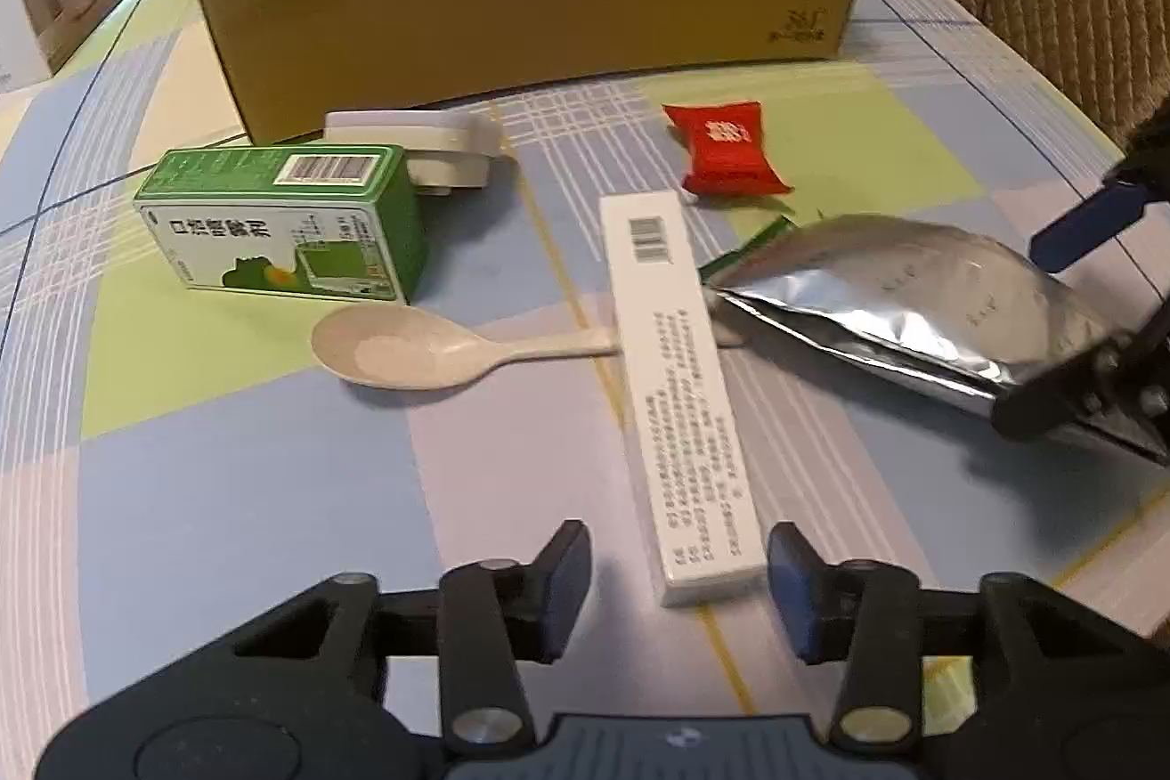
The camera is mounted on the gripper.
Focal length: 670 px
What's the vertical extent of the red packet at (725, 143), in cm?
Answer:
2.3 centimeters
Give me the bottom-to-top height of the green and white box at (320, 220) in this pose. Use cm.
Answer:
5.6 centimeters
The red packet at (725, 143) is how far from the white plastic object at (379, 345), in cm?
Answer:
16.4 centimeters
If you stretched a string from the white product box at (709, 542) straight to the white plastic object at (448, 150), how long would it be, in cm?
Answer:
16.3 centimeters
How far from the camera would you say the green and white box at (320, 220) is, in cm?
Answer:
19.7 centimeters
